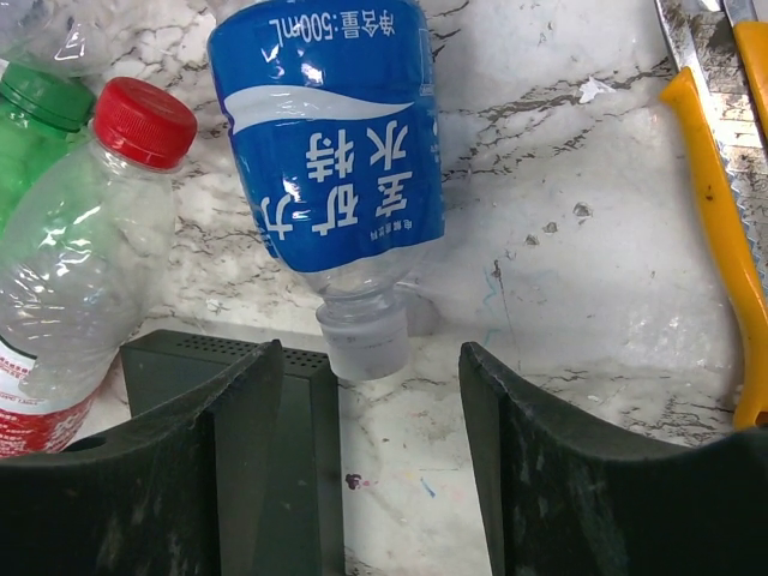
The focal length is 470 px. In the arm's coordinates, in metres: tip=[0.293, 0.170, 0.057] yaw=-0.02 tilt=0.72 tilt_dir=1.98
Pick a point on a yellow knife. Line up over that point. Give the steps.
Yellow knife: at (720, 240)
Where the gripper would land: (380, 343)
Offset right in the picture: about 0.099 m
Offset up in the picture: about 0.035 m
Picture right, in the arm's axes = (cos(yaw), sin(yaw)) = (cos(-0.02), sin(-0.02)) = (1.000, -0.020)
Picture up, in the arm's axes = (-sin(yaw), cos(yaw)) = (0.020, 1.000)
Move = offset right * picture right + offset up * picture up = 0.099 * (1.000, -0.020) + 0.035 * (0.020, 1.000) = (0.100, 0.033) m
Target = tip + move = (0.293, 0.170) + (0.100, 0.033) = (0.393, 0.203) m
Length of the move = sqrt(0.100^2 + 0.033^2) = 0.105 m
Already lined up (within 0.02 m)? 0.105 >= 0.02, so no
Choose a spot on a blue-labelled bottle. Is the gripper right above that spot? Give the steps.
Blue-labelled bottle: at (330, 144)
Where the gripper would land: (380, 343)
Offset right in the picture: about -0.002 m
Offset up in the picture: about 0.062 m
Picture right, in the arm's axes = (cos(yaw), sin(yaw)) = (cos(-0.02), sin(-0.02)) = (1.000, -0.020)
Picture up, in the arm's axes = (-sin(yaw), cos(yaw)) = (0.020, 1.000)
Move = offset right * picture right + offset up * picture up = -0.002 * (1.000, -0.020) + 0.062 * (0.020, 1.000) = (-0.001, 0.062) m
Target = tip + move = (0.293, 0.170) + (-0.001, 0.062) = (0.292, 0.232) m
Length of the move = sqrt((-0.001)^2 + 0.062^2) = 0.062 m
Lined up (within 0.02 m)? 0.062 >= 0.02, so no
